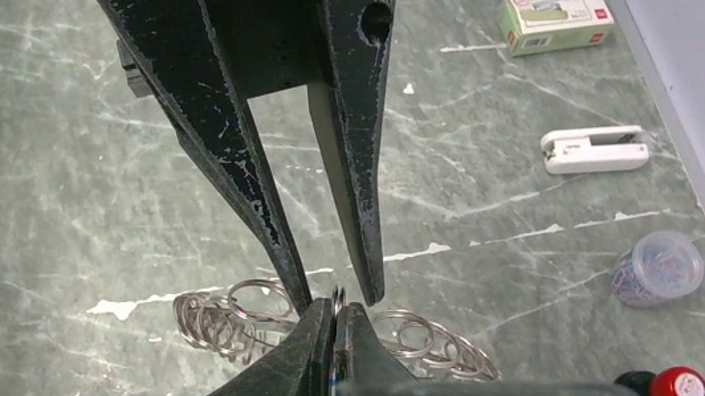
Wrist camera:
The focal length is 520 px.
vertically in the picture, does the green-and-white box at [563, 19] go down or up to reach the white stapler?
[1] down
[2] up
1
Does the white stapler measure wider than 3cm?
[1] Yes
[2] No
1
